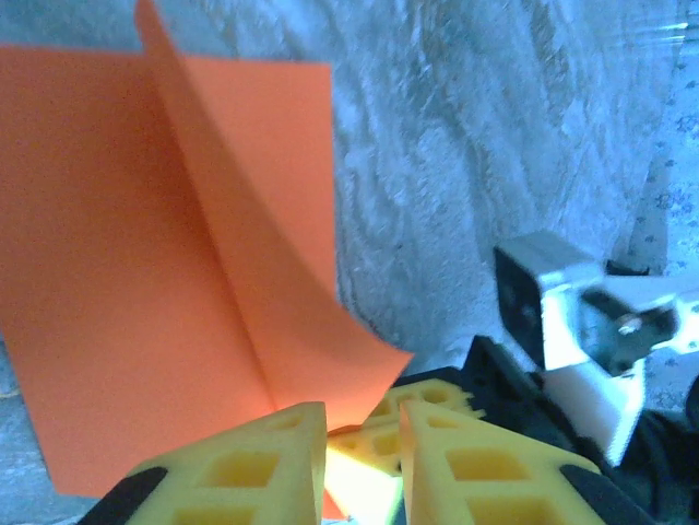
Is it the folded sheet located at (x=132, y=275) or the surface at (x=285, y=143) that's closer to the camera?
the folded sheet located at (x=132, y=275)
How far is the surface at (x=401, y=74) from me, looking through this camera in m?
~0.167 m
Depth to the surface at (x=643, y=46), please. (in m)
~0.427 m
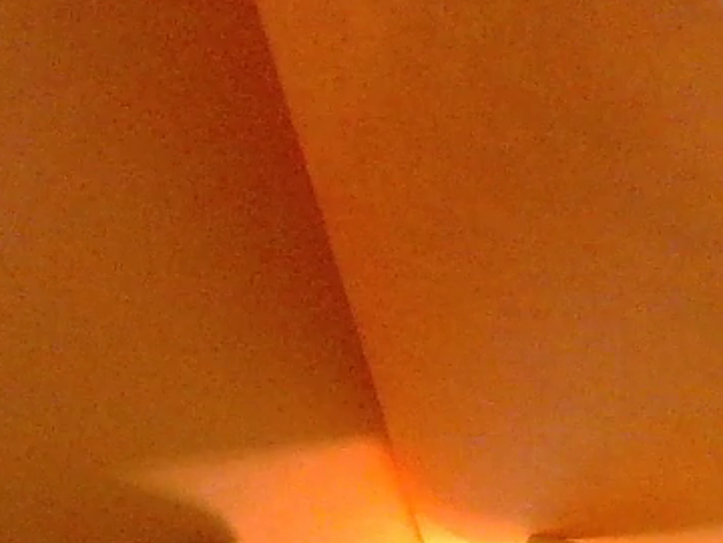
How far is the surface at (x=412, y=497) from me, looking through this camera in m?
~0.098 m
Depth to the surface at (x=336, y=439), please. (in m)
~0.089 m
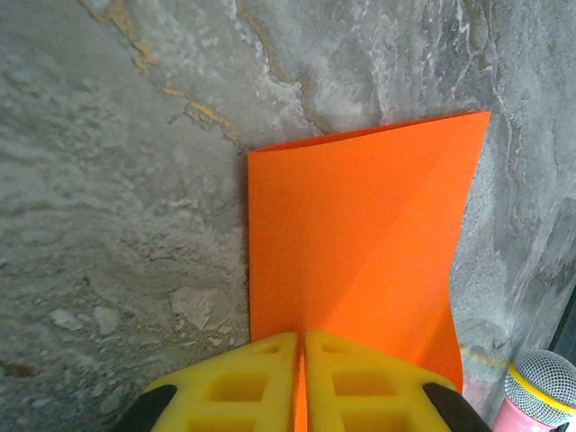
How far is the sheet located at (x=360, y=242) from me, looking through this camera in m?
~0.095 m
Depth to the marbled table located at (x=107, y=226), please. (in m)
~0.053 m
